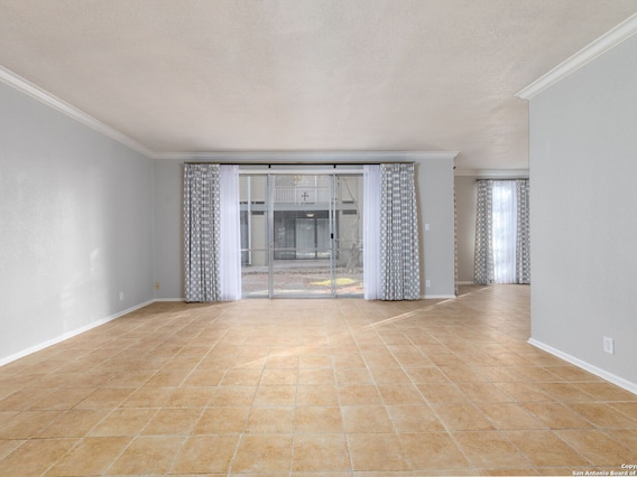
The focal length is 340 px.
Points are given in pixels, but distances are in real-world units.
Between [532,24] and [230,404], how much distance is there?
3.26 metres

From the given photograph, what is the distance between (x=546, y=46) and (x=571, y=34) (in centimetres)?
17

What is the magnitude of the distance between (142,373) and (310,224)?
4018 mm

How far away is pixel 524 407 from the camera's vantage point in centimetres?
220

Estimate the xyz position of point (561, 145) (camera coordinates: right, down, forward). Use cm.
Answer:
(210, -81, 299)

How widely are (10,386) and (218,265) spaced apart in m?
3.29

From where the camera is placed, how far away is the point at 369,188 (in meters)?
5.85

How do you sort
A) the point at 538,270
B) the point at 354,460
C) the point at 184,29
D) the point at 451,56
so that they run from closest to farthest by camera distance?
1. the point at 354,460
2. the point at 184,29
3. the point at 451,56
4. the point at 538,270

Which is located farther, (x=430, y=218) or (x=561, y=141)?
(x=430, y=218)

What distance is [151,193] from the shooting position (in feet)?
18.7

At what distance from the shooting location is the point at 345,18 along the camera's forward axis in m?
2.23

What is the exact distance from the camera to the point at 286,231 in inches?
245

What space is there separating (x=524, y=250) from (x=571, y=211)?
525 centimetres

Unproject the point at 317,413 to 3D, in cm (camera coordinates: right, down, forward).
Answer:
(-1, 109, 211)

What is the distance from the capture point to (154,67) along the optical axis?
282cm

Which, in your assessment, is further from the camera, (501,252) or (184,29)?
(501,252)

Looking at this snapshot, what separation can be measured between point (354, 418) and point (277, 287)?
5.41m

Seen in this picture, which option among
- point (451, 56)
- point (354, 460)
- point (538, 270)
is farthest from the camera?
point (538, 270)

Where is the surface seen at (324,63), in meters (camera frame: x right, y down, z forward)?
(0.05, -1.44, 2.78)

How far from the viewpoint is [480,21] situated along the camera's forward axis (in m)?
2.30

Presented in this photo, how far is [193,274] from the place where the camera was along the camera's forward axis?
5.58 meters

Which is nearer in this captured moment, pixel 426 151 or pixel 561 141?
pixel 561 141

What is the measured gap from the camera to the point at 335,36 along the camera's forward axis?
2.42m
